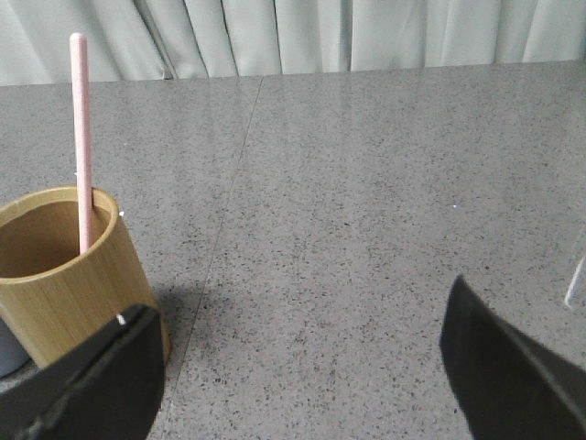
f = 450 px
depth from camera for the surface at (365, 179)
Roughly 48.5 cm from the viewpoint.
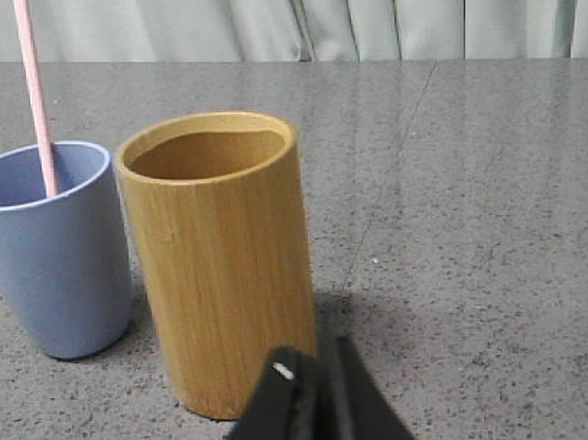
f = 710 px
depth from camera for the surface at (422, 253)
Roughly 45.8 cm from the viewpoint.
